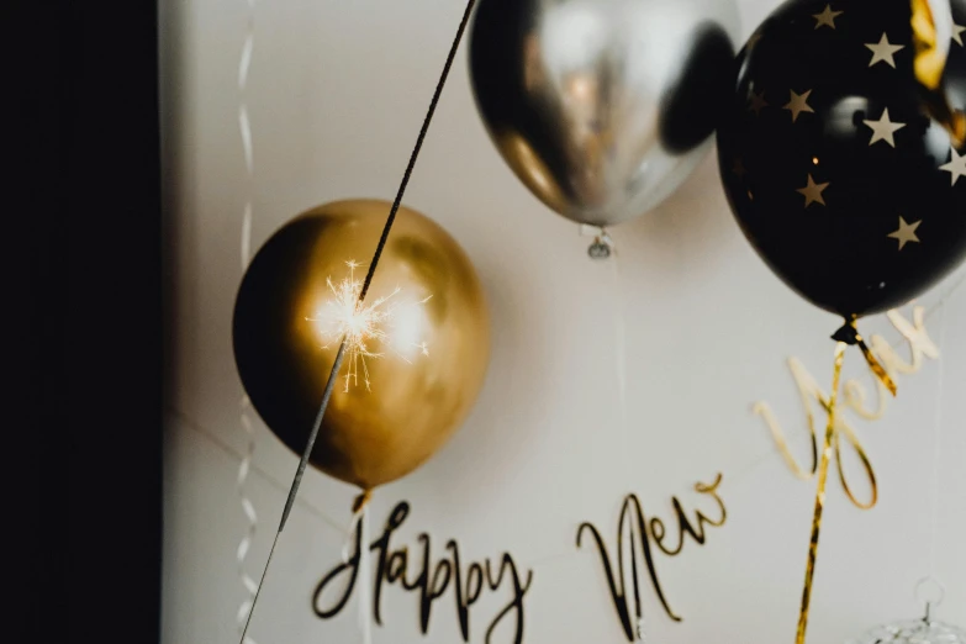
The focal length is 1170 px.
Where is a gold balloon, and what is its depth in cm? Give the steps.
Location: (394, 365)
Opposite edges: (334, 202), (394, 479)
Size in the image = sqrt((394 - 334)^2 + (479 - 202)^2) = 283 px
Physical size: about 27.1 cm
Depth = focal length * physical size / size in the image = 1170 * 27.1 / 283 = 112.0 cm
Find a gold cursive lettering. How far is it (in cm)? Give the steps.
Location: (851, 402)
Opposite edges: (792, 471), (923, 309)
Size in the image = sqrt((923 - 792)^2 + (471 - 309)^2) = 208 px
Physical size: about 21.8 cm
Depth = focal length * physical size / size in the image = 1170 * 21.8 / 208 = 122.6 cm
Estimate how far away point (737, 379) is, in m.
1.264
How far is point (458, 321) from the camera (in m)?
1.139
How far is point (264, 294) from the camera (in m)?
1.139
